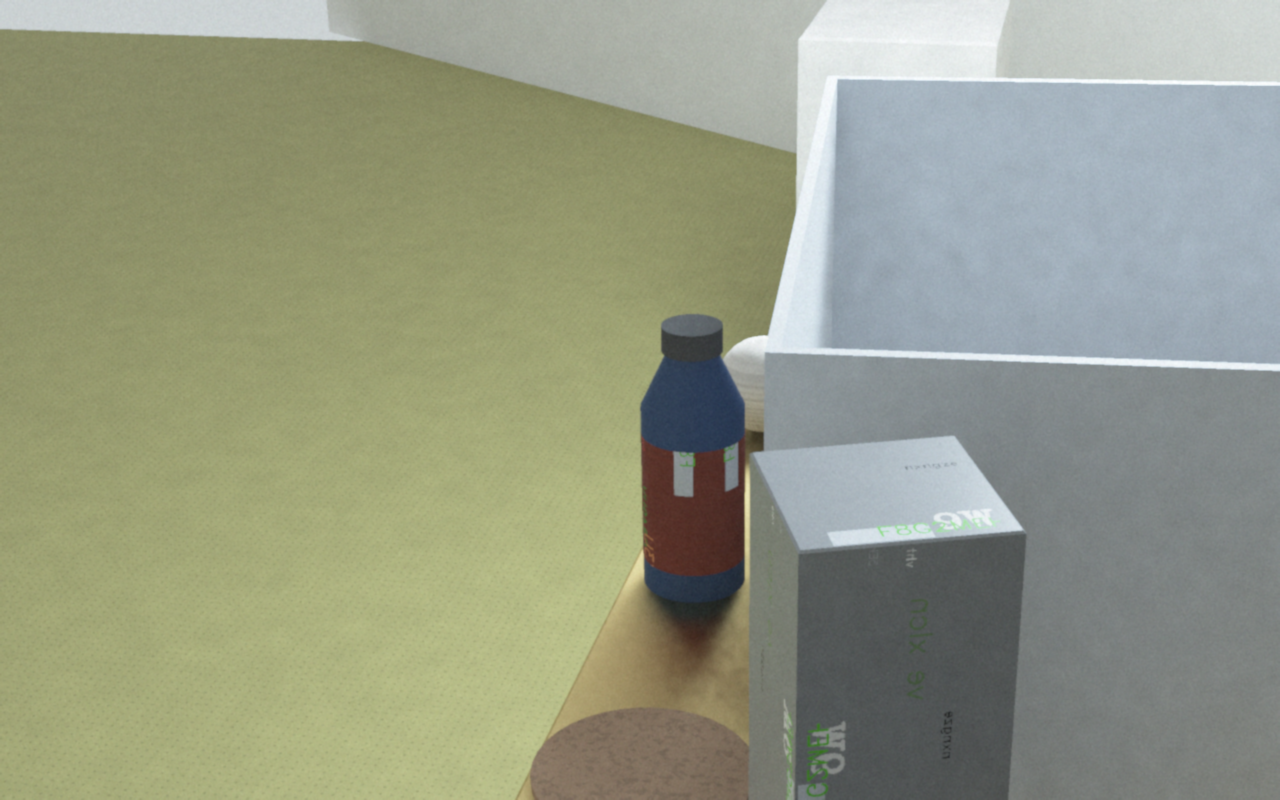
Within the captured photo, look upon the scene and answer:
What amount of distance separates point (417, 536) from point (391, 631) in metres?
0.268

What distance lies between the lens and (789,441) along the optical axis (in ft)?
2.170

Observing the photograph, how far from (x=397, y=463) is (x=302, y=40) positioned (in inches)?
122.93

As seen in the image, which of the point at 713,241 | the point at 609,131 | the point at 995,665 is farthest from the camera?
the point at 609,131

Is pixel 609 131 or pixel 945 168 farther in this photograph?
pixel 609 131

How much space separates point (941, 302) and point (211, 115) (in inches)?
163.49

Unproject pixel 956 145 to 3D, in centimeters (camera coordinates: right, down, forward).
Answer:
(17.1, -13.7, 101.1)

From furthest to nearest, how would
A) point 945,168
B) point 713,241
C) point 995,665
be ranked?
point 713,241
point 945,168
point 995,665

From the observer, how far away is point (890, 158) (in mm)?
1020

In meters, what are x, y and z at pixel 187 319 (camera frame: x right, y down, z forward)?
(-0.853, -0.152, 3.540)

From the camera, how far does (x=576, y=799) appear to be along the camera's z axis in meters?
0.776

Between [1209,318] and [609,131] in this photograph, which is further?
[609,131]

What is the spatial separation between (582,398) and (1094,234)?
7.104 ft

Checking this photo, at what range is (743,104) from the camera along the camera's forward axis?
4.578 metres

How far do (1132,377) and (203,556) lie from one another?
218.8 cm

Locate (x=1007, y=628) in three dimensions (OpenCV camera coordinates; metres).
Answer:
(0.106, 0.066, 0.542)

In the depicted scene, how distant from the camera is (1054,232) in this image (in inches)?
40.26

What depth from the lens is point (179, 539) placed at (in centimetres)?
271.3

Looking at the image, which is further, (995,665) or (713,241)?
(713,241)

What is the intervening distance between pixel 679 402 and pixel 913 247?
0.694ft

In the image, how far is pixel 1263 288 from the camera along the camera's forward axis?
101.8 centimetres

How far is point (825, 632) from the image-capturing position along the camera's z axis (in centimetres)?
53.4

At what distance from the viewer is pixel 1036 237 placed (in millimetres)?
1025
